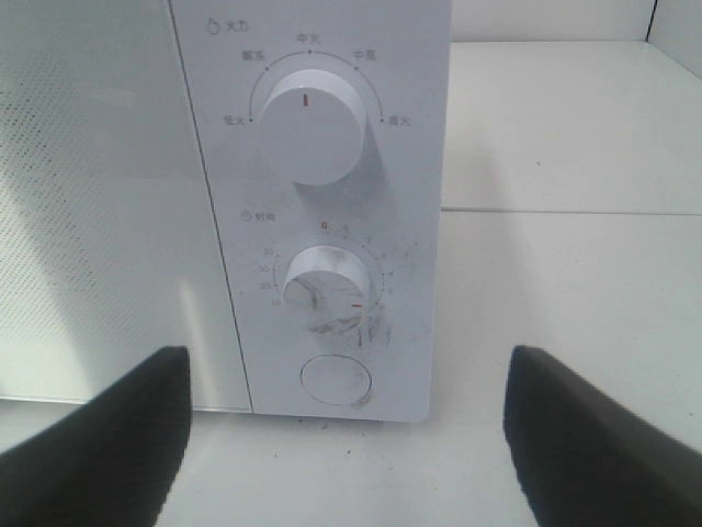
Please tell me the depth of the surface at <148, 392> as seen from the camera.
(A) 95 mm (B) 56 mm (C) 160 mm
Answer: (A) 95 mm
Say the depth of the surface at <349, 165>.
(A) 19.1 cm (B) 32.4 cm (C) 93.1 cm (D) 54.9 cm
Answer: (A) 19.1 cm
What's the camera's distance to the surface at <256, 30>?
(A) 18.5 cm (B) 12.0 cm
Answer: (A) 18.5 cm
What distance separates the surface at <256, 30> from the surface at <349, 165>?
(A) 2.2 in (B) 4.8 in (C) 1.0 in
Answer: (A) 2.2 in
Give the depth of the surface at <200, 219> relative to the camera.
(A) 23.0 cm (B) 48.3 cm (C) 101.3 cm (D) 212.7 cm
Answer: (A) 23.0 cm
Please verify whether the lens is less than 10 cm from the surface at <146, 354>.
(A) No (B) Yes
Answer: (A) No
